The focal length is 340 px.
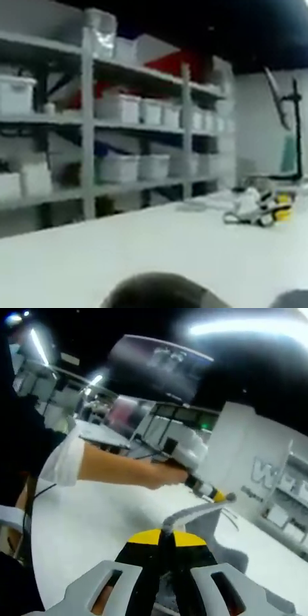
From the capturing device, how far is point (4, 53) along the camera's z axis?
2.322m

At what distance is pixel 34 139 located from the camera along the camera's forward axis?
2.900 m

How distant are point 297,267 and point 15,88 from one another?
1987mm

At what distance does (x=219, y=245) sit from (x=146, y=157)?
264.0 centimetres

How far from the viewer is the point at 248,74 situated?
6.038 m

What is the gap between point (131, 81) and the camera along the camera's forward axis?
363.8 centimetres

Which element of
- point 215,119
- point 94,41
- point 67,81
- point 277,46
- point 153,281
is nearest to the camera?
point 153,281

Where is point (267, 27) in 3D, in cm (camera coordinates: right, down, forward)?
(163.6, -182.6, 440.2)

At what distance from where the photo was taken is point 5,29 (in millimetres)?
2673

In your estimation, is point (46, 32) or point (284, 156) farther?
point (46, 32)

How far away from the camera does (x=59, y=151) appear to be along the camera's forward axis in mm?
3090

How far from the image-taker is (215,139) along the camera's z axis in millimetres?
5025

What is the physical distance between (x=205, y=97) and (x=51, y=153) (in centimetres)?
250.2

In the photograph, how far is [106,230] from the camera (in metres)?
1.011

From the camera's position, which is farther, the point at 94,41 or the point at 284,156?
the point at 94,41

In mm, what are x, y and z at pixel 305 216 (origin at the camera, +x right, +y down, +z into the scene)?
(594, 224, 1200)

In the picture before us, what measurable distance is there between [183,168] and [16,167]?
1966mm

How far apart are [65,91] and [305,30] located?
11.569ft

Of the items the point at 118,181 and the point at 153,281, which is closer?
the point at 153,281

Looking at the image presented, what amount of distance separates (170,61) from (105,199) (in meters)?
2.465

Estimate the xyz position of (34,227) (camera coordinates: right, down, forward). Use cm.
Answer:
(-104.7, 63.5, 276.6)

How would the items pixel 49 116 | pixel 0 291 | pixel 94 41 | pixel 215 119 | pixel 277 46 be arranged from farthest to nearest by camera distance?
pixel 277 46 → pixel 215 119 → pixel 94 41 → pixel 49 116 → pixel 0 291

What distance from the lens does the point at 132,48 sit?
322.0cm
